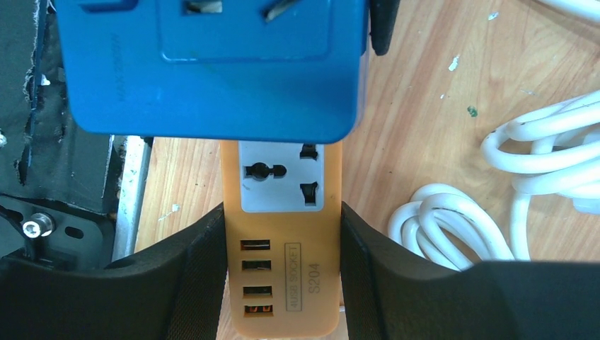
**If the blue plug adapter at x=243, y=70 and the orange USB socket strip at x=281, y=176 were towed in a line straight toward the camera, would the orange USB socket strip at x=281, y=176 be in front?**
no

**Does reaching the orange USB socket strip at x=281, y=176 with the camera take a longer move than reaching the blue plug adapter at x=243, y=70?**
yes

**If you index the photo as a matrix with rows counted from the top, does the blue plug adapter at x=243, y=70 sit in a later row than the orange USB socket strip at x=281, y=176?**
no

